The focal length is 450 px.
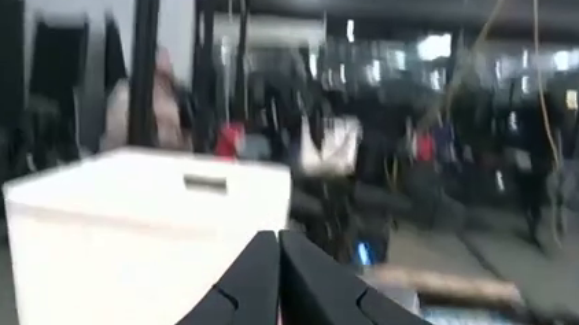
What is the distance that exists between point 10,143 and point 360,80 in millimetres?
3974

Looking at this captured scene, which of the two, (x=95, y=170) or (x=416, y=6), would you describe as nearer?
(x=95, y=170)

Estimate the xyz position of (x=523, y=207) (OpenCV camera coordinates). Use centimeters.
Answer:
(224.3, 44.3, 455.0)

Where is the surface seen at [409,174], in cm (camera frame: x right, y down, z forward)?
(19.0, 2.1, 74.4)

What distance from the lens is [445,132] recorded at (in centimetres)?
447.5

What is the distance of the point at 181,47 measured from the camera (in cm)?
387.8

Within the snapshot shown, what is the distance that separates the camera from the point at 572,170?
4493mm

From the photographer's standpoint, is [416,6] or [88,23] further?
[416,6]

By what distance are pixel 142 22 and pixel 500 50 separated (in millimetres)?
4355

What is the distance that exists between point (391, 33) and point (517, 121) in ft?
4.769

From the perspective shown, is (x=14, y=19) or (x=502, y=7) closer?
(x=14, y=19)

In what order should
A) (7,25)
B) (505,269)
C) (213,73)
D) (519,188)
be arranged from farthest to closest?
(519,188) → (213,73) → (505,269) → (7,25)

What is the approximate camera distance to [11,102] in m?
2.983

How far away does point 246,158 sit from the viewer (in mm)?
2130

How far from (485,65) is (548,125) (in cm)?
81.8

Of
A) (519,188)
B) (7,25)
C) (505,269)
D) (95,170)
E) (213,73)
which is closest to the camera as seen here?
(95,170)

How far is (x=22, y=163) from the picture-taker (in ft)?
2.358

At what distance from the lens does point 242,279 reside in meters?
0.077

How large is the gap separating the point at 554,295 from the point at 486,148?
68.38 inches

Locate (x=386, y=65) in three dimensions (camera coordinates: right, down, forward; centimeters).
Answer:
(90.7, -92.8, 443.7)

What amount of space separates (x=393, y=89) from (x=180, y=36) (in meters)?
2.060

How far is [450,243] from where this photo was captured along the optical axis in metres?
3.889

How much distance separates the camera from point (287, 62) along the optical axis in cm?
442.6
